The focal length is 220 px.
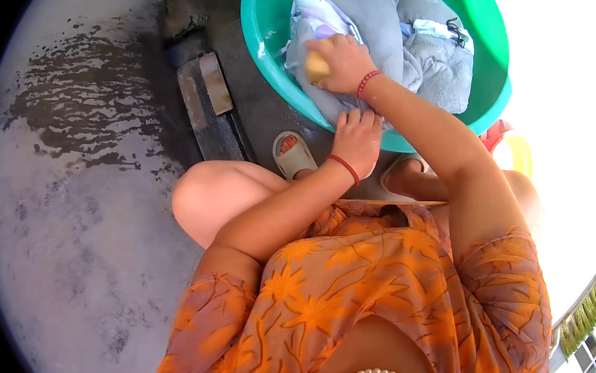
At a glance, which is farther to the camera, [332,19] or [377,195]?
[377,195]

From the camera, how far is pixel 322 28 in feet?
1.256

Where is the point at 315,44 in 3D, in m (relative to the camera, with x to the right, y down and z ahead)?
(0.028, -0.262, 0.344)

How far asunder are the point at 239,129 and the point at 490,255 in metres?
0.732

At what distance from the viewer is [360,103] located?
1.346 ft

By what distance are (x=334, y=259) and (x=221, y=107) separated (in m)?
0.606

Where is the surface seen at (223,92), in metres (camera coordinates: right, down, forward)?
(-0.245, -0.301, 0.633)

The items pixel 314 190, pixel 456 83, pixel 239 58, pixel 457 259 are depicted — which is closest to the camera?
pixel 457 259

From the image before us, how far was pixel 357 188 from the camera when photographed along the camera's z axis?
67.2cm

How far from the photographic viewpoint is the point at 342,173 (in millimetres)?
333

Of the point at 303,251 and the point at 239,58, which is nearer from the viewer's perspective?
the point at 303,251

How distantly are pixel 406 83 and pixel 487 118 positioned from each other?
235 mm

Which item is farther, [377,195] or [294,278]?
[377,195]

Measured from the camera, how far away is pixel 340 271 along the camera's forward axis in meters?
0.206

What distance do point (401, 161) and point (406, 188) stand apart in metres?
0.097

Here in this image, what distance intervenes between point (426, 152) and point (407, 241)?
13.5 cm

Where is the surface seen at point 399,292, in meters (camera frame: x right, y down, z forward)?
(0.089, 0.095, 0.163)

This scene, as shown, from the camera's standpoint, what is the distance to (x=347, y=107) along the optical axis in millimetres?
425

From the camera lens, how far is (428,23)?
366 mm

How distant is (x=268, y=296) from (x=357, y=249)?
11.0 centimetres

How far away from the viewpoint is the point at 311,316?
16.2 centimetres

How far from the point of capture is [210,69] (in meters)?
0.606

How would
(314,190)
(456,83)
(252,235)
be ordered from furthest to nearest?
(456,83)
(314,190)
(252,235)
